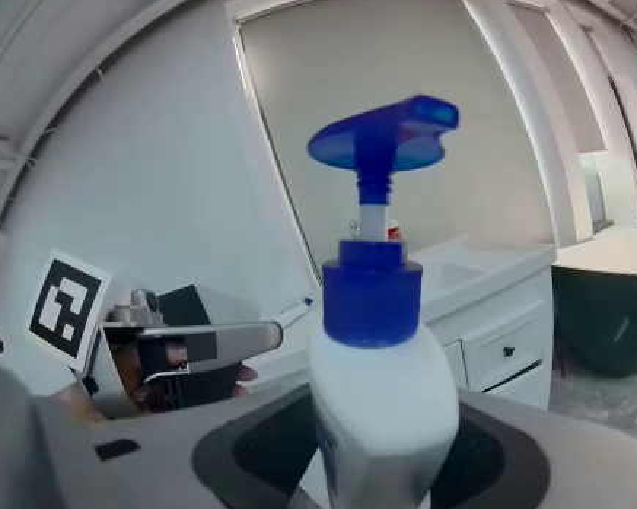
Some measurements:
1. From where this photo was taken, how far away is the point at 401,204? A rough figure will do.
103 centimeters
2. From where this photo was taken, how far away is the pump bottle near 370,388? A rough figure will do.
7 centimeters
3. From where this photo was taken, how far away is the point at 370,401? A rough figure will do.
6 centimeters
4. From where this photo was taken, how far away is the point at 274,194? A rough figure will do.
96 centimeters
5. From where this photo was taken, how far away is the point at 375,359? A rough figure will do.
7 centimeters
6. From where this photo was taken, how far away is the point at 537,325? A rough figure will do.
42 centimeters
